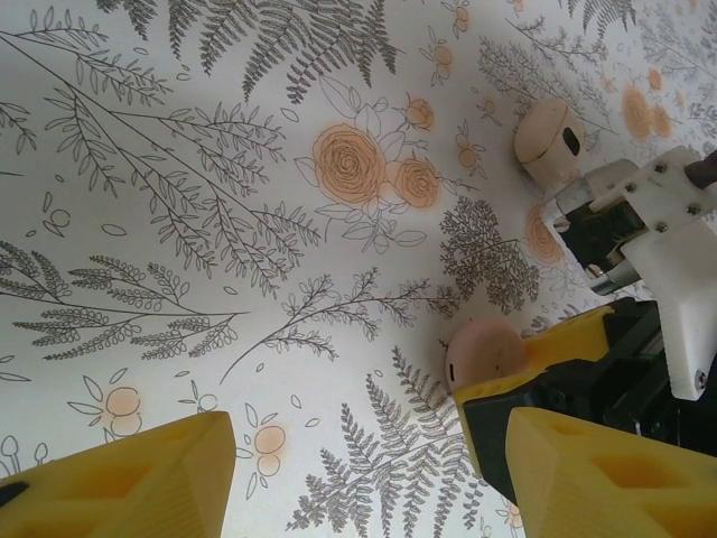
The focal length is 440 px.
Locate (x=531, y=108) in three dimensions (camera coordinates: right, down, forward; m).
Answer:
(0.108, -0.103, 0.276)

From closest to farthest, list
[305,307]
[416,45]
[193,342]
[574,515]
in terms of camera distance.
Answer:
[574,515] < [193,342] < [305,307] < [416,45]

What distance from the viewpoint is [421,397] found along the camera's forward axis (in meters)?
0.220

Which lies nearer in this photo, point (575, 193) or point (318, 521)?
point (575, 193)

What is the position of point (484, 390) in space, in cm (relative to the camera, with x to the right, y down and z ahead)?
(5.4, 5.3, 19.1)

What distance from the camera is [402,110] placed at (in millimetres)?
233

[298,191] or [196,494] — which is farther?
[298,191]

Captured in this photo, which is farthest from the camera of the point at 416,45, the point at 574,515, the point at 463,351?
the point at 416,45

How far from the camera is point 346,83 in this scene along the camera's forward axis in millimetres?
217

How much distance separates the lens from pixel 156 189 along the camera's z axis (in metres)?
0.167

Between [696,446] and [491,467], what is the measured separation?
7.3 cm

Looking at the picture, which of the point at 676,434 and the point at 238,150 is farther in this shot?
the point at 238,150

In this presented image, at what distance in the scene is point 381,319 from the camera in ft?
0.698

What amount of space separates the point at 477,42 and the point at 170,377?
25.6 centimetres

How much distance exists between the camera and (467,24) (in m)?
0.268

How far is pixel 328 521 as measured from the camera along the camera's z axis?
0.188m

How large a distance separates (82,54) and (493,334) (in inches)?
8.54

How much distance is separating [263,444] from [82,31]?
6.77 inches

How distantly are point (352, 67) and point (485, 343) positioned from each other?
0.156 meters

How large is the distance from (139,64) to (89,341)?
0.107m

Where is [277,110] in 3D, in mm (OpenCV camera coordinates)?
(-38, -72, 196)

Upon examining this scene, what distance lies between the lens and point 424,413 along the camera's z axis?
0.220 metres

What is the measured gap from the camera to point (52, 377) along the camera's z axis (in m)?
0.144
